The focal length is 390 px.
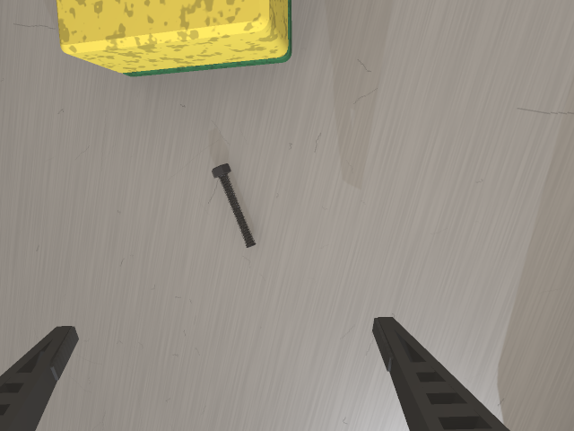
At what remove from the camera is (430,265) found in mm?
134

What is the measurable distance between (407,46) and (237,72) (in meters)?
0.06

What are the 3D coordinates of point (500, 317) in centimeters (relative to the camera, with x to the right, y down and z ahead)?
(6.8, 3.3, 13.2)

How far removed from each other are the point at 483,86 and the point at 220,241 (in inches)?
3.96

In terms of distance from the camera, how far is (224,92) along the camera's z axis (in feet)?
0.45

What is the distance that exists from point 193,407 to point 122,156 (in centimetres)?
10.7

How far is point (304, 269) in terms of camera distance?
14.2cm

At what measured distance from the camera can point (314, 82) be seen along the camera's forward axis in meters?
0.13

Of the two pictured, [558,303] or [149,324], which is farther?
[149,324]

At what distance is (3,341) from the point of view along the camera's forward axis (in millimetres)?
174

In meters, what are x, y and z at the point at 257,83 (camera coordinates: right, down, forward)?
(-0.011, -0.046, 0.136)

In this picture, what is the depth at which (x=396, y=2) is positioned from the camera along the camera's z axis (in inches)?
4.91

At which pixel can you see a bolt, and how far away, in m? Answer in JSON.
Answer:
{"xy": [233, 201], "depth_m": 0.139}

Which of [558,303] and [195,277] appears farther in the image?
[195,277]

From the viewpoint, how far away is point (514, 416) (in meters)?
0.14

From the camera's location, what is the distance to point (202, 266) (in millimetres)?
149
